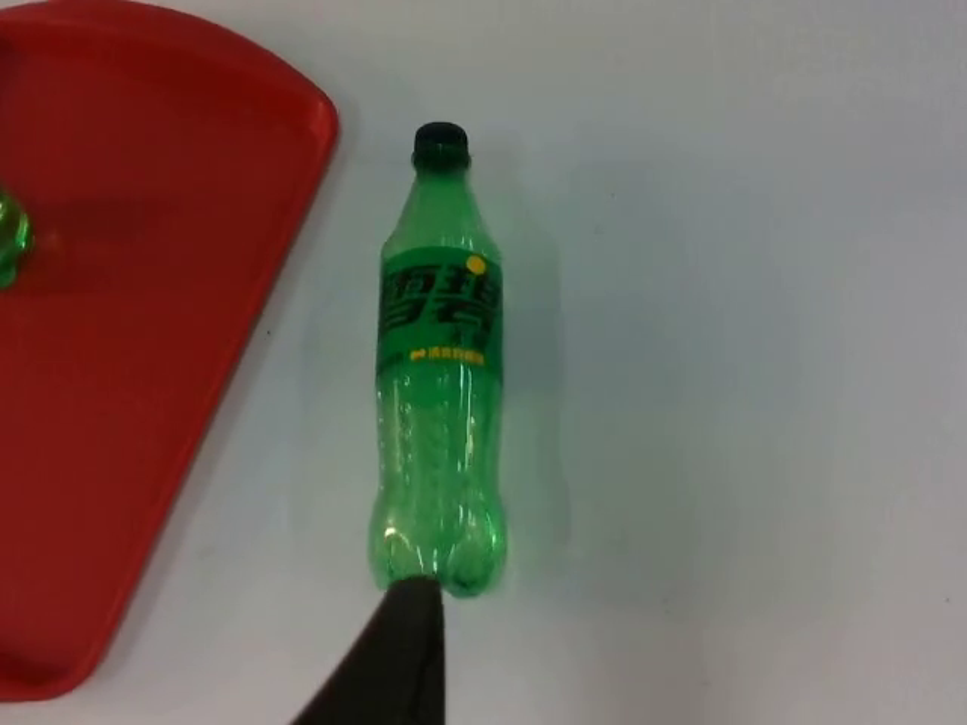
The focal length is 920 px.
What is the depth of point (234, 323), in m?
0.50
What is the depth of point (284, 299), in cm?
50.6
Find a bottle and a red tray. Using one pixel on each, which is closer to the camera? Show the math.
Bottle: pixel (438, 527), depth ≈ 40.5 cm
Red tray: pixel (166, 150), depth ≈ 54.6 cm
Compare the depths: 40.5 < 54.6
Closer: bottle
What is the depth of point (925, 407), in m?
0.46
